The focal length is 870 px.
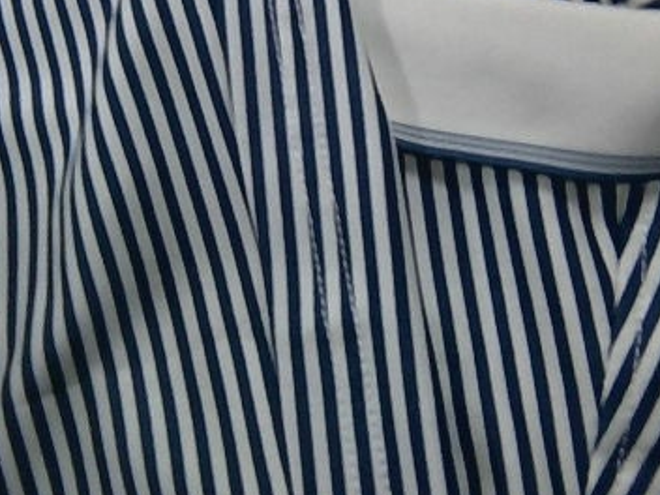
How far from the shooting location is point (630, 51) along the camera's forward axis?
24.0 cm

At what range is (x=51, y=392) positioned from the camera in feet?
0.899

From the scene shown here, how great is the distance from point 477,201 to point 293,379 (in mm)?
77

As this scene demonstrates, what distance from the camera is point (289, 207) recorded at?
0.264 metres

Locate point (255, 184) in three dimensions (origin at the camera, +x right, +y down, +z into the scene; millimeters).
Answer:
(-23, -19, 266)

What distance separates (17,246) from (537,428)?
0.175 m

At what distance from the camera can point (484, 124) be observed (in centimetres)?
25.8

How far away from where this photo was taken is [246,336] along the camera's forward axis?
27.2 centimetres

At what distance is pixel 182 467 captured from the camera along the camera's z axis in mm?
269

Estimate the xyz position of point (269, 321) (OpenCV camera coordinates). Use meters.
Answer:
(-0.019, 0.023, 0.270)

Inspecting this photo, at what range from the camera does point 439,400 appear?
26.0cm

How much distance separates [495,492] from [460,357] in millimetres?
39

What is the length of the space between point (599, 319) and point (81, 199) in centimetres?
16.0

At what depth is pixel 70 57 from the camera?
287 millimetres

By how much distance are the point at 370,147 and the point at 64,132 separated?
105 mm

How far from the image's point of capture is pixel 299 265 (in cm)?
26.3

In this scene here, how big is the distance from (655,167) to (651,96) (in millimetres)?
20

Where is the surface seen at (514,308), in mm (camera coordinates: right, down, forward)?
(54, 18, 260)
